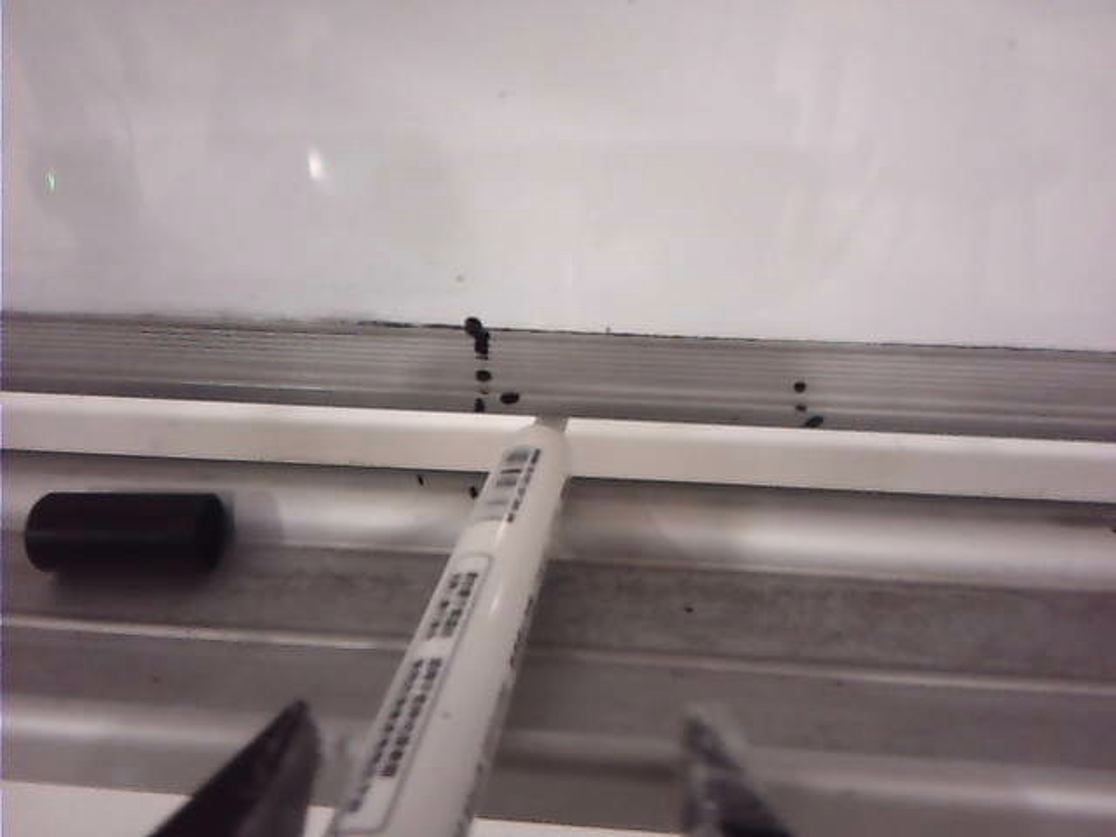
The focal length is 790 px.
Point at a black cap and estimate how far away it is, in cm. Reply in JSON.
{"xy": [128, 530], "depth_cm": 14.7}
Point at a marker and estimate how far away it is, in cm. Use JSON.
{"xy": [466, 646], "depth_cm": 10.2}
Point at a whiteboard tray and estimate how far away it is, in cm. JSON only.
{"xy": [837, 593], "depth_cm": 14.6}
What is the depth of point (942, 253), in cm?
13.8
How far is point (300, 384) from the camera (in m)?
0.16
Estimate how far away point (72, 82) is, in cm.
13.4
